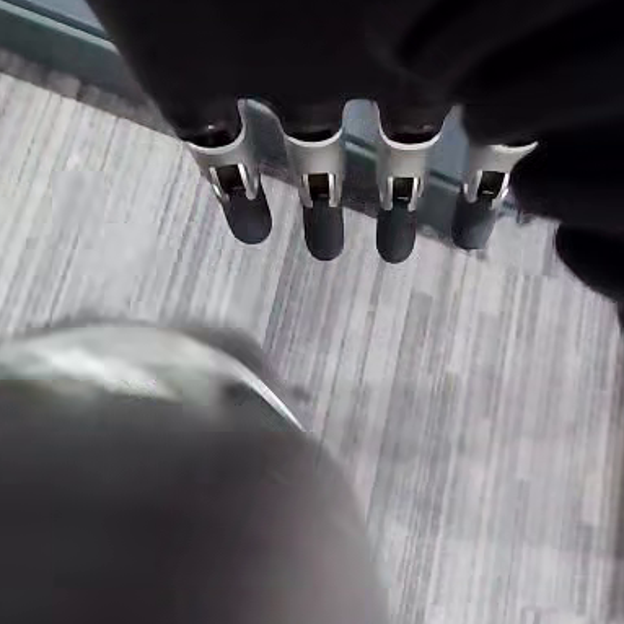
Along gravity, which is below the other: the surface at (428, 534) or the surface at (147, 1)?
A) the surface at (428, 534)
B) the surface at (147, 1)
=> A
